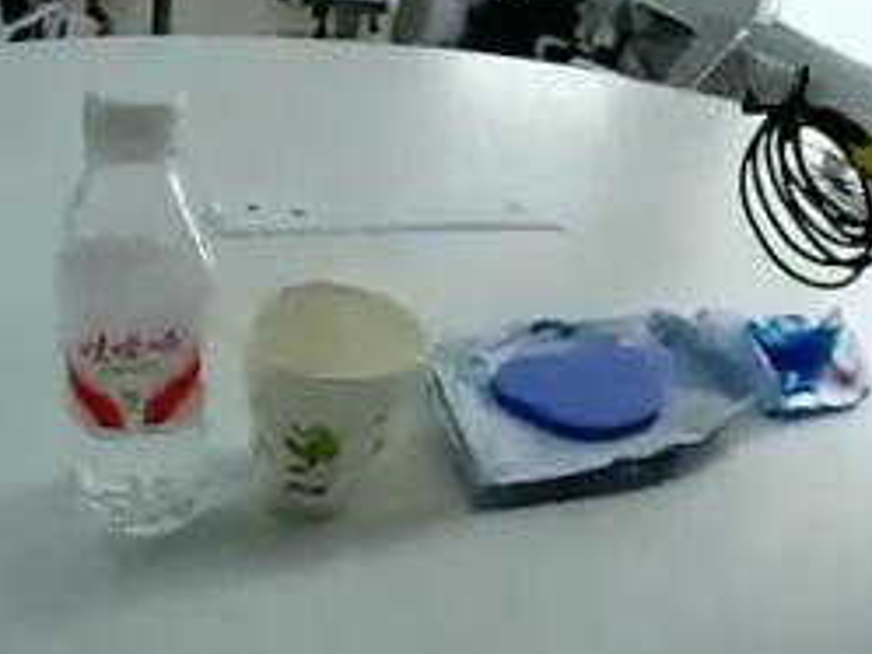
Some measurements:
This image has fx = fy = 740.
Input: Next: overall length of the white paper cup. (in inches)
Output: 3.6
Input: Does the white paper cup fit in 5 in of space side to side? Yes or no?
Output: yes
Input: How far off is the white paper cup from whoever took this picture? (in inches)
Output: 11.3
